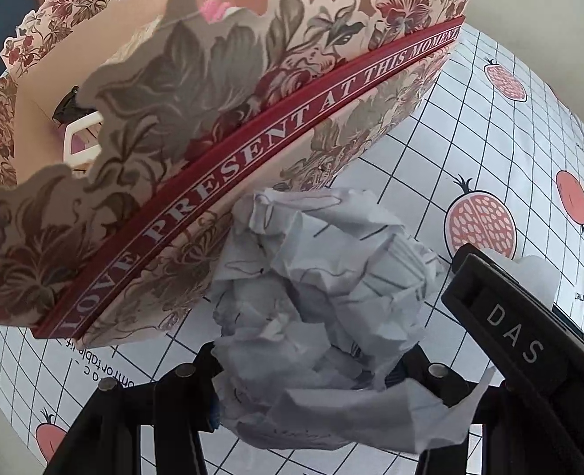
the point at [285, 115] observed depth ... 6.9 cm.
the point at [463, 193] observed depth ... 16.9 cm.
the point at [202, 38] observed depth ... 3.5 cm.
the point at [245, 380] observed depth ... 6.7 cm.
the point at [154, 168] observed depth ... 5.0 cm.
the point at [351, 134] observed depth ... 11.7 cm.
